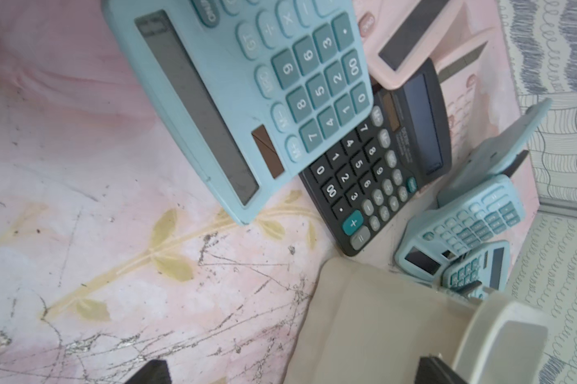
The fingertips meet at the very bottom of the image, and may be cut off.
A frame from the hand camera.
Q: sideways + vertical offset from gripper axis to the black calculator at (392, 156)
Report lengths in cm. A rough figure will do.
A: The gripper should go 9 centimetres right and 2 centimetres up.
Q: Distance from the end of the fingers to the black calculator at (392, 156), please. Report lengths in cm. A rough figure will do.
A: ~21 centimetres.
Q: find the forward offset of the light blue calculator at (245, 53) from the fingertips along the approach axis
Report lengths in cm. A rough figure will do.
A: ~11 centimetres.
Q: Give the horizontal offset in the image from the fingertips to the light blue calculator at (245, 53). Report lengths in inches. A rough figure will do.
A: Left: 1 inch.
